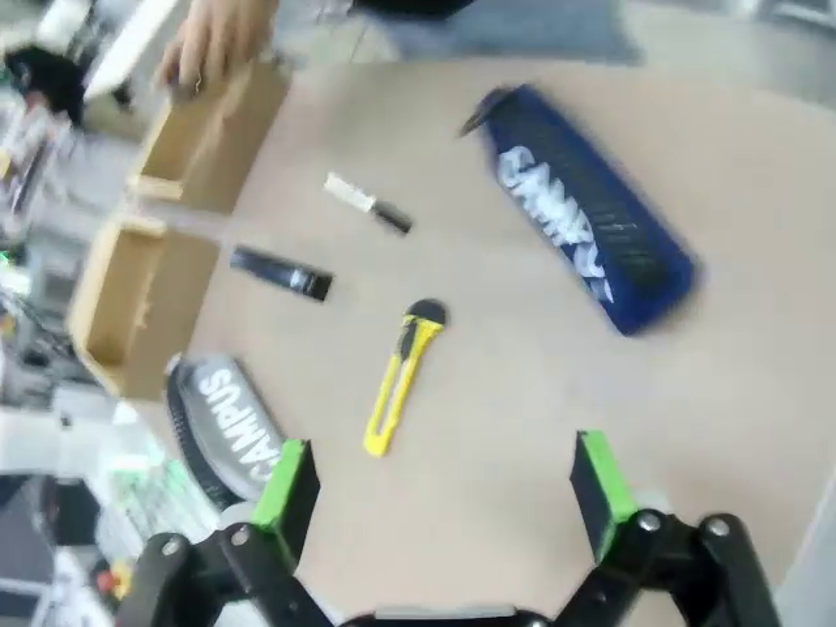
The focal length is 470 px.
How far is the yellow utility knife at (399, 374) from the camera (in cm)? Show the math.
Real span ≈ 14.7 cm
Edges: (366, 449), (434, 299)
Span in pixels = √((434 - 366)² + (449 - 299)²) = 165 px
Depth = focal length · real span / span in pixels = 470 · 14.7 / 165 = 41.9 cm
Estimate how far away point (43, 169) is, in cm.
153.9
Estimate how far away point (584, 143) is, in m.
0.299
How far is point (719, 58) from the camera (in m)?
1.037
